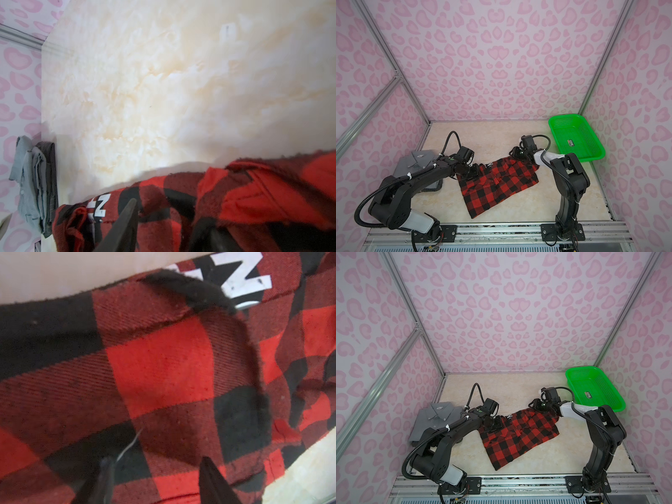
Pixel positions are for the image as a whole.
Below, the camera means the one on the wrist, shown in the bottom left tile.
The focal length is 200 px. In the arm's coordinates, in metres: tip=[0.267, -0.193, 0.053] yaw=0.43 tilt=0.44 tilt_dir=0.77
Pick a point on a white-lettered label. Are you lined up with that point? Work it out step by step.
White-lettered label: at (243, 271)
Going straight down, the gripper lands at: (141, 445)
Error right in the image ~ 0.067 m
Error up in the image ~ 0.085 m
Image right, in the arm's axes = (cos(yaw), sin(yaw)) = (cos(0.43), sin(0.43)) = (0.909, 0.417)
Image up, in the arm's axes = (-sin(yaw), cos(yaw)) = (-0.417, 0.909)
Move = error right * image right + error up * image up = 0.067 * (0.909, 0.417) + 0.085 * (-0.417, 0.909) = (0.025, 0.105) m
Target = tip + move = (0.267, -0.193) + (0.025, 0.105) = (0.292, -0.088) m
Distance to move = sqrt(0.025**2 + 0.105**2) = 0.108 m
Lined up (within 0.02 m)? 0.108 >= 0.02, so no
